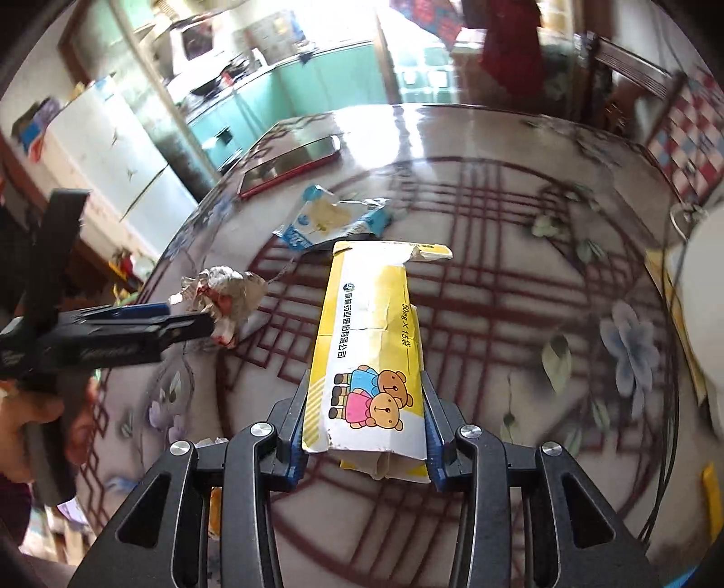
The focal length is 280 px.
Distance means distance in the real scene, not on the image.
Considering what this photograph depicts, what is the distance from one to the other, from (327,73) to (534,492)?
2776 millimetres

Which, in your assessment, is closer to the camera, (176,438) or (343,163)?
(176,438)

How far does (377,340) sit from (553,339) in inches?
5.87

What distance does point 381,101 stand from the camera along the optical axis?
200.4cm

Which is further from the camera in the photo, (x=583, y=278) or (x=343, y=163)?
(x=343, y=163)

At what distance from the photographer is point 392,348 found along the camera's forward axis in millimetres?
104

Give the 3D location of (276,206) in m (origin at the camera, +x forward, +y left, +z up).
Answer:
(0.335, 0.112, 0.129)

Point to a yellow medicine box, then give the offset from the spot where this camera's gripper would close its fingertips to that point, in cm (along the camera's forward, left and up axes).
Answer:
(369, 344), offset (-2.4, -0.1, 2.2)

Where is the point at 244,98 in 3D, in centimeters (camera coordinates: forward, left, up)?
(167.8, 97.6, 170.1)

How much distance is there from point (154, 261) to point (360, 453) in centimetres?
196.4

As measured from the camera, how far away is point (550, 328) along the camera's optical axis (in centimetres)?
17.5

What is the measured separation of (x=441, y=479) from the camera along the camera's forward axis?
0.066 metres

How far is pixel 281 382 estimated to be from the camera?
208 mm

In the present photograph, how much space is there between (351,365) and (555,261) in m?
0.208

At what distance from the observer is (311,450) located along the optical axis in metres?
0.077

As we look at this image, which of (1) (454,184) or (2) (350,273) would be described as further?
(1) (454,184)

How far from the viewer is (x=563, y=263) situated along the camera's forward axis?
0.197 meters

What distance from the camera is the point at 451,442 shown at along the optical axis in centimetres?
7.4
